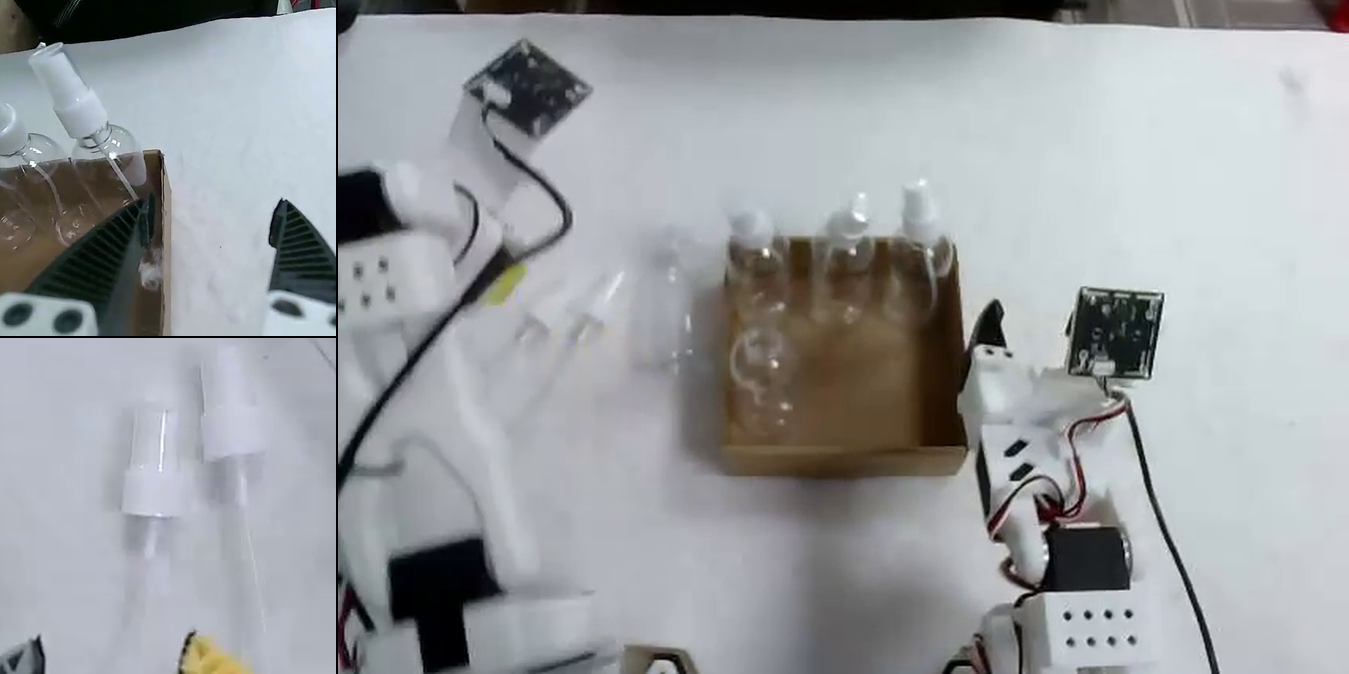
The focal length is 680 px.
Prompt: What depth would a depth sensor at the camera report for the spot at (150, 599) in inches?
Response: ~9.8 in

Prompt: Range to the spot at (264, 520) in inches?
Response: ~9.5 in

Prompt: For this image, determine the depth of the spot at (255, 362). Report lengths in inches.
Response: ~9.3 in

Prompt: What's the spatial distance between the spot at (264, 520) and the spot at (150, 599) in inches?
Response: ~2.0 in

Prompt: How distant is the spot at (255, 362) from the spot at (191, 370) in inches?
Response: ~0.8 in

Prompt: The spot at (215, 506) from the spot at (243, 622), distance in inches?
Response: ~1.7 in

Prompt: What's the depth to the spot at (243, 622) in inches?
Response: ~9.8 in

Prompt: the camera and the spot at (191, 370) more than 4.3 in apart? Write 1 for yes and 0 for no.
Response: 1

